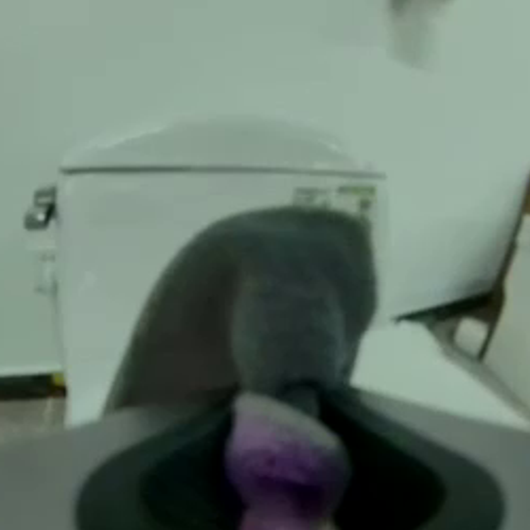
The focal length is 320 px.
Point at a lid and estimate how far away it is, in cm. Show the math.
Pixel: (221, 145)
Endpoints: (221, 170), (222, 117)
Span in pixels = √((222 - 221)² + (170 - 117)²) = 53 px
True span ≈ 5.2 cm
Depth = focal length · true span / span in pixels = 320 · 5.2 / 53 = 31.4 cm
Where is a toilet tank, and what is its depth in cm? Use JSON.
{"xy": [136, 196], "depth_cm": 27.5}
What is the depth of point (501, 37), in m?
0.743
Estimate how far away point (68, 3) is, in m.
0.389
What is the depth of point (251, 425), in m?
0.081
